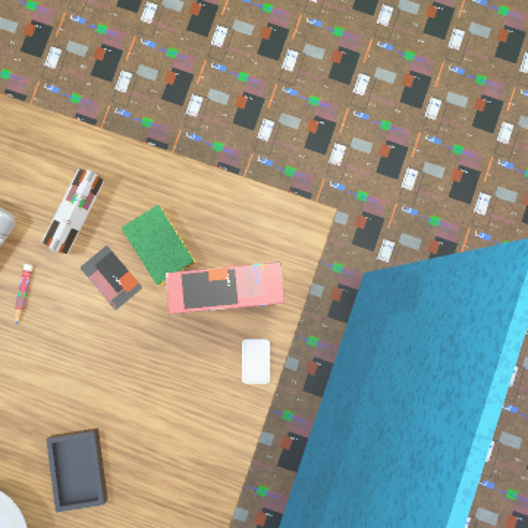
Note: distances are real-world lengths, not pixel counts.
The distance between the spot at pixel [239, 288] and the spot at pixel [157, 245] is 9 inches.
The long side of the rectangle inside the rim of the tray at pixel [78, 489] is 4 inches.
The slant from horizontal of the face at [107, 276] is 0°.
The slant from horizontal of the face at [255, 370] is 0°.
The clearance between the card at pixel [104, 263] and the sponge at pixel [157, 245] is 1 inch.
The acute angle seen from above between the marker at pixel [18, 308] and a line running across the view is 79°.
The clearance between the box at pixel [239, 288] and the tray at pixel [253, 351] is 2 inches.
